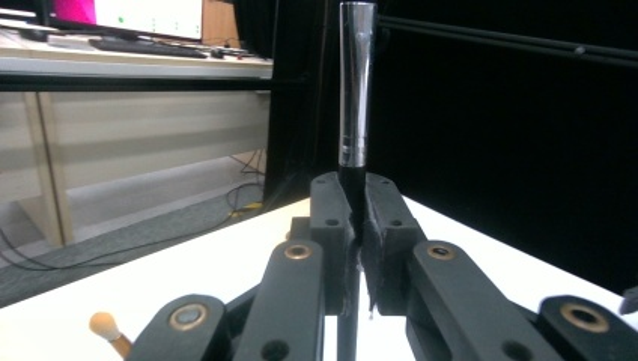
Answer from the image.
Question: What's the depth of point 145,163 in this frame? Roughly is fine.
Answer: Depth: 1.4 m.

Question: Which is farther out, point 115,294 or point 130,54?
Answer: Point 130,54, I'd say.

Question: Let me know the depth of point 462,220. Roughly is fine.
Answer: Maybe 1.3 m.

Question: what is distance between point 462,220 and point 145,163
Roughly is fine.
Answer: I'd say 1.4 m.

Question: Depth estimate for point 533,69, please. Roughly is fine.
Answer: It's 1.0 m away.

Question: How far into the scene is point 227,68, counting from the camera? Roughly is fine.
Answer: It's about 1.5 m away.

Question: How far into the scene is point 408,101, counting from the camera? Roughly is fine.
Answer: That's 1.3 m.

